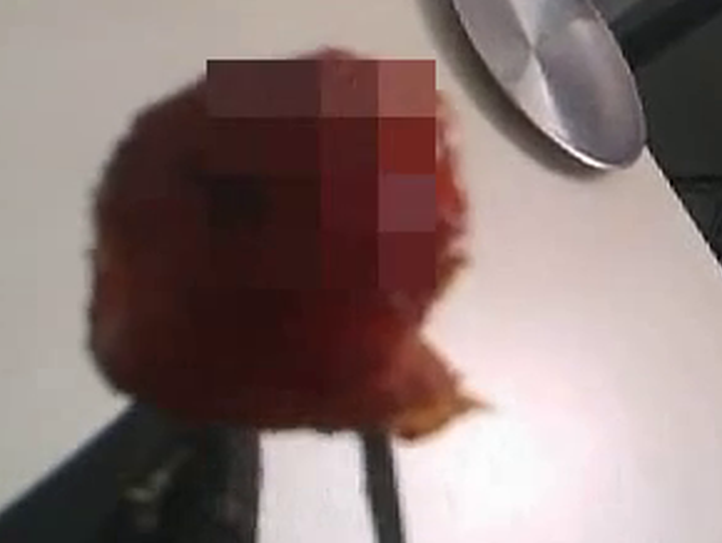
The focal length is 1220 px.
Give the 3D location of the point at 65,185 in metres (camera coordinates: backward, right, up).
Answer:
(-0.466, -0.107, 0.032)

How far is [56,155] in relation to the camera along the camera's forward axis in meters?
0.469

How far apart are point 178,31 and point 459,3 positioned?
0.253 m

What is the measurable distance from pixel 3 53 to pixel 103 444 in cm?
40.1

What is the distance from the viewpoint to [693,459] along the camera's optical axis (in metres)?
0.705

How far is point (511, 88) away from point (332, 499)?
355mm

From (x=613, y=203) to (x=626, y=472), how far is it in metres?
0.210

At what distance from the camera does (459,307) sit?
608 millimetres

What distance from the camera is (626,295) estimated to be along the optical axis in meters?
0.741

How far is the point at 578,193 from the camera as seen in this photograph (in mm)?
762

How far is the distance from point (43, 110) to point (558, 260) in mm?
329

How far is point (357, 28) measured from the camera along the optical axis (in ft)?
2.177

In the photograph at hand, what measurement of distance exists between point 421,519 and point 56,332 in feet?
0.568

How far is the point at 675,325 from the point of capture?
0.772 metres

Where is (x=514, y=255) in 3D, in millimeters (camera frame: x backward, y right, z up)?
(-669, 83, 8)

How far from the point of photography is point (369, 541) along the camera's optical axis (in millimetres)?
492

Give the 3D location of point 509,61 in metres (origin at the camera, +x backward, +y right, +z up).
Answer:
(-0.777, 0.094, 0.135)

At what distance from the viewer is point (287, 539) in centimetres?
46.4
